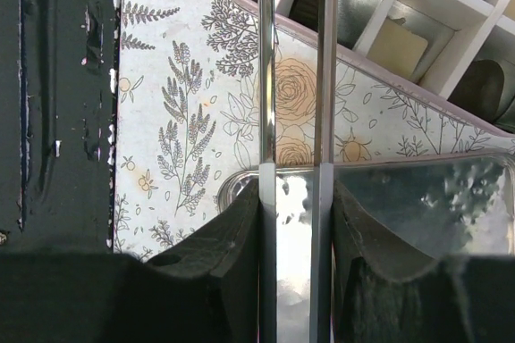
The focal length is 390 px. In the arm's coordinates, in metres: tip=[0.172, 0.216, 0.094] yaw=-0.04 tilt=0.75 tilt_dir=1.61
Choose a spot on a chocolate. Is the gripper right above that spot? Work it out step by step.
Chocolate: pixel (477, 92)
Going straight down, the gripper lands at: (309, 153)
Offset right in the picture ≈ 0.089 m
Offset up in the picture ≈ 0.037 m
Picture right, in the arm's axes = (cos(yaw), sin(yaw)) = (cos(-0.04), sin(-0.04)) = (0.999, -0.040)
Picture up, in the arm's axes = (-sin(yaw), cos(yaw)) = (0.040, 0.999)
Move = offset right * picture right + offset up * picture up = 0.089 * (0.999, -0.040) + 0.037 * (0.040, 0.999) = (0.090, 0.033) m
New position = tip + move = (0.172, 0.216) + (0.090, 0.033) = (0.262, 0.249) m
Distance to move = sqrt(0.090^2 + 0.033^2) = 0.096 m
Lined up (within 0.02 m)? 0.096 >= 0.02, so no
